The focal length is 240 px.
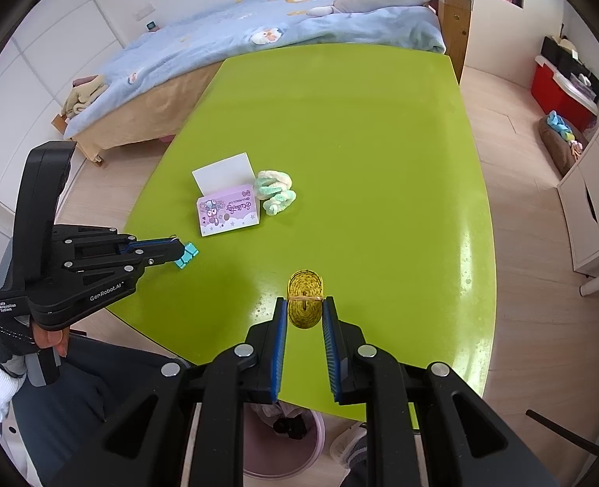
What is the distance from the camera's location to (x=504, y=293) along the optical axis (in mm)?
458

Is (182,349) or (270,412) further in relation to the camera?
(270,412)

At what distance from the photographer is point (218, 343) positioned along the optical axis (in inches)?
7.35

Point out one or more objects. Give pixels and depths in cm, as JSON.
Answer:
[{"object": "pink card", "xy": [228, 212], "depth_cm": 22.2}]

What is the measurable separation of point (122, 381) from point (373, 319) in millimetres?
363

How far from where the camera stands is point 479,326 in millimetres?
151

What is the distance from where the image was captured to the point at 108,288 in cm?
11.8

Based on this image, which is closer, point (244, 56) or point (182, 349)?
point (182, 349)

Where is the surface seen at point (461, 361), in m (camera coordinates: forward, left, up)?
(0.142, -0.128, -0.093)

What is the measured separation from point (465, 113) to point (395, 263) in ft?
0.870

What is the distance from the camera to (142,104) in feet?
2.056

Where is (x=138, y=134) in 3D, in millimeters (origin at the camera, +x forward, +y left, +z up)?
(798, 702, 475)

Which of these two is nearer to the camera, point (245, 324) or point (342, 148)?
point (245, 324)

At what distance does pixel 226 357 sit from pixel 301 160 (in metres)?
0.217

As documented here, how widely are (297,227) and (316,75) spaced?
0.918 feet

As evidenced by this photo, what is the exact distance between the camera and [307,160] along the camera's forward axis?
9.68 inches

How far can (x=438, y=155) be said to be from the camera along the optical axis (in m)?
0.219

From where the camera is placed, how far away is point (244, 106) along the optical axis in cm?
31.9
